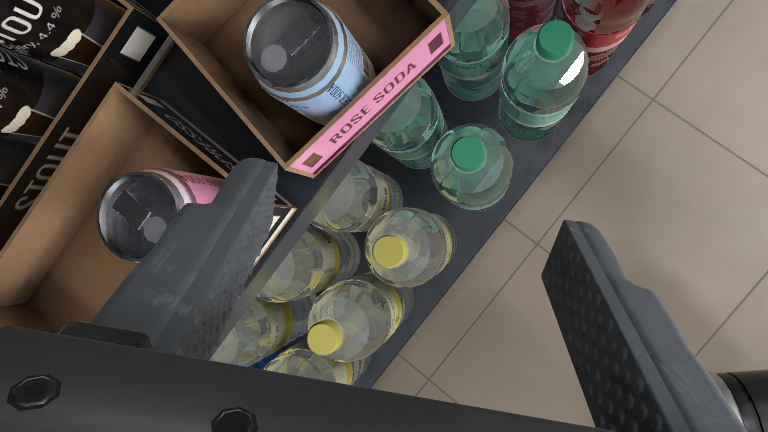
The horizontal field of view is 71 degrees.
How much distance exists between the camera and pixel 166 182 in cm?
27.6

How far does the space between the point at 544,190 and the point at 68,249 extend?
0.73m

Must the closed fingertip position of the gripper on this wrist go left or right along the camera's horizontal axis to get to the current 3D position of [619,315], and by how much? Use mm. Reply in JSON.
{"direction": "right", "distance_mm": 40}

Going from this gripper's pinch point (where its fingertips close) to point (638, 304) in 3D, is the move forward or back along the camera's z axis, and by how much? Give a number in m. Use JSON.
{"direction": "back", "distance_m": 0.036}

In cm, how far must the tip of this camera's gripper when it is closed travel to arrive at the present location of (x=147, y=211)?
18.0

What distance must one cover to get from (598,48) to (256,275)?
1.595 ft

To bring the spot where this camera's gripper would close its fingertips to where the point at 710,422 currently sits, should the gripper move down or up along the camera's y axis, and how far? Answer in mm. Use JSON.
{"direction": "down", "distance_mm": 32}

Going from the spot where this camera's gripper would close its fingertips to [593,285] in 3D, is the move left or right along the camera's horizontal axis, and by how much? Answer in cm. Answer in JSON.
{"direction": "right", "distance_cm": 3.9}

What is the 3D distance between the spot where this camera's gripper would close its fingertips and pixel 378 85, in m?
0.17

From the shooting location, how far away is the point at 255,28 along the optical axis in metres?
0.27

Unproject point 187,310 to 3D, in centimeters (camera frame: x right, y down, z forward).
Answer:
(-3.2, 1.6, 9.0)

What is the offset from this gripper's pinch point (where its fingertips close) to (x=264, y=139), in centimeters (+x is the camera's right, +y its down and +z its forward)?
(-7.7, -4.5, 15.7)

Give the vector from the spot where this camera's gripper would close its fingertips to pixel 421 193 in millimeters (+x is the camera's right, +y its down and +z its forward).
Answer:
(48, -35, 663)

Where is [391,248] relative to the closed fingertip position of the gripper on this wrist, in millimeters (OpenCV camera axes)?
(-2, 28, 340)

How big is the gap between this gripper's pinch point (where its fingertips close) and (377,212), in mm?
485

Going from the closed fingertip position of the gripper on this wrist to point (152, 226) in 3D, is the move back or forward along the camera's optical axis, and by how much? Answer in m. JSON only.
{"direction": "forward", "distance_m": 0.126}

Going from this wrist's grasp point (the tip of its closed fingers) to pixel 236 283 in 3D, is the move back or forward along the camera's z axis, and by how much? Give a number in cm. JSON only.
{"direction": "back", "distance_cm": 3.6}

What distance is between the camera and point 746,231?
85.6 centimetres

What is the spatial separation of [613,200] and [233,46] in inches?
28.32

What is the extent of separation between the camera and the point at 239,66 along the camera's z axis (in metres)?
0.36
